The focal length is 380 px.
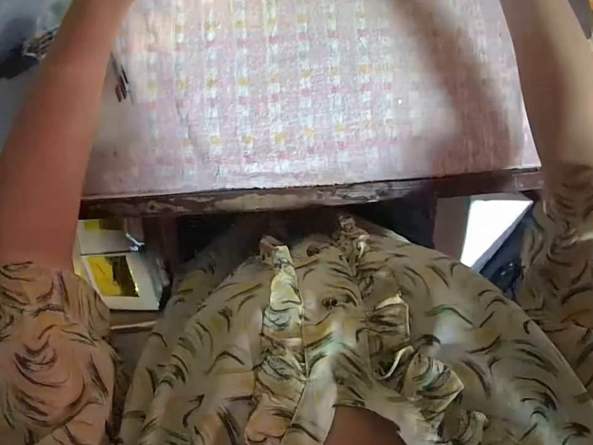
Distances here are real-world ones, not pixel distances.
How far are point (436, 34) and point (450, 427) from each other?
1.160 ft

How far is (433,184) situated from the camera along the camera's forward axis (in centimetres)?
37.9

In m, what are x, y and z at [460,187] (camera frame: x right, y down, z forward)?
(0.179, -0.034, 0.385)

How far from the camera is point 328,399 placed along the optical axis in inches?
8.19

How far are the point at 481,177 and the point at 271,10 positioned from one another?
28.1cm

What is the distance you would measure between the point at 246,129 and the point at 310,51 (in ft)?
0.322

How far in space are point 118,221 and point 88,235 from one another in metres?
0.129

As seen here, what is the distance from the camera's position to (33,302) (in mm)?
203

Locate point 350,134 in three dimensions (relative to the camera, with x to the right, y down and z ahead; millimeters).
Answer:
(53, -84, 357)

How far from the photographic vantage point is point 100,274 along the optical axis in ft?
2.860

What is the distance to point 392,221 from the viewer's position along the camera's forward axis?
481 mm

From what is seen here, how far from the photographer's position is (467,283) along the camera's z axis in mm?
258

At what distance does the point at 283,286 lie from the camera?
10.19 inches

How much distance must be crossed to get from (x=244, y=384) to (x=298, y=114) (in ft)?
0.798

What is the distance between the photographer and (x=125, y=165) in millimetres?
332

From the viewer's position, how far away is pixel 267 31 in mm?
325

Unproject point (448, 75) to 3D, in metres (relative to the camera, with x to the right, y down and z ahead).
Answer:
(0.163, -0.148, 0.354)

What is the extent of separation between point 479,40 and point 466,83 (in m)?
0.056
